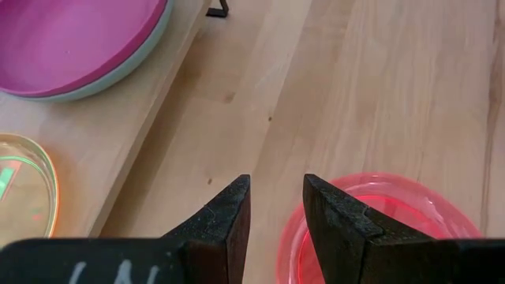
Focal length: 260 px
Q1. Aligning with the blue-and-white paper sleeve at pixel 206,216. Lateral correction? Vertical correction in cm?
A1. I can't answer that: there isn't a blue-and-white paper sleeve in the photo.

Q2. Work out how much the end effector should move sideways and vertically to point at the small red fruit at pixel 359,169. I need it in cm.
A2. This image doesn't seem to have a small red fruit in it.

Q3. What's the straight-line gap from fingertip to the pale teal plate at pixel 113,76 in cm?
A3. The distance separating the pale teal plate at pixel 113,76 from the fingertips is 17.6 centimeters.

